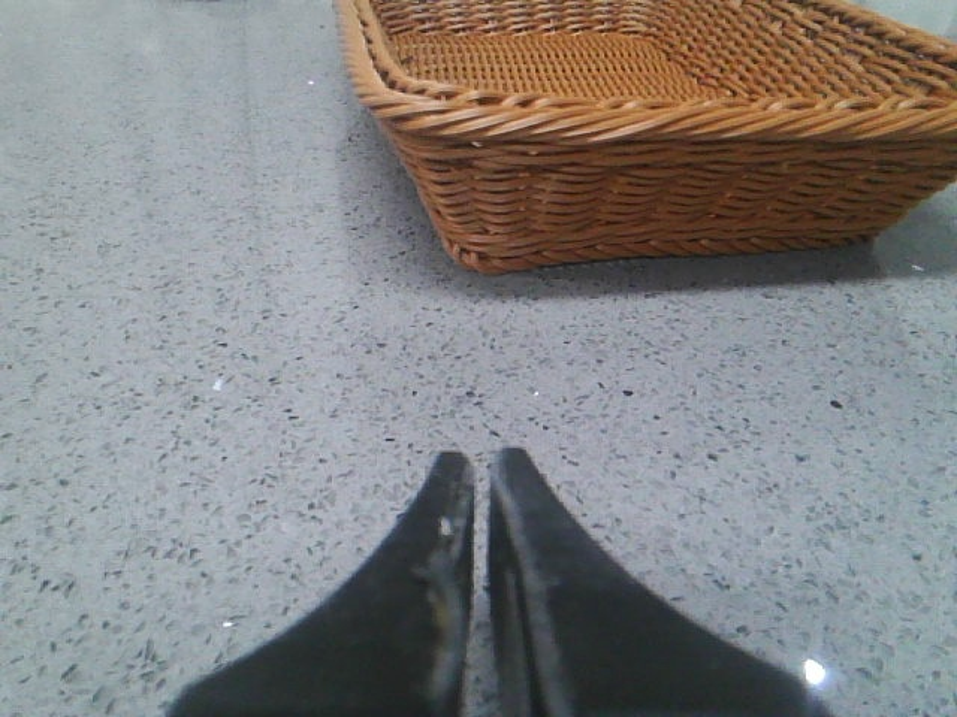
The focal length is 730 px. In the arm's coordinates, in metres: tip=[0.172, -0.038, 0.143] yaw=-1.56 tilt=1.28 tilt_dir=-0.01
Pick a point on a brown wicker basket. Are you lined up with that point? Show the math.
Brown wicker basket: pixel (562, 130)
Going straight down, the gripper lands at: (455, 672)
Error right in the picture ~ 0.021 m
Error up in the picture ~ 0.119 m
Picture right, in the arm's axes = (cos(yaw), sin(yaw)) = (cos(-1.56), sin(-1.56)) = (0.011, -1.000)
Picture up, in the arm's axes = (-sin(yaw), cos(yaw)) = (1.000, 0.011)
Move = error right * picture right + error up * picture up = 0.021 * (0.011, -1.000) + 0.119 * (1.000, 0.011) = (0.119, -0.020) m
New position = tip + move = (0.172, -0.038) + (0.119, -0.020) = (0.291, -0.058) m
Distance to move = sqrt(0.119**2 + (-0.020)**2) = 0.121 m
Lined up (within 0.02 m)? 0.121 >= 0.02, so no
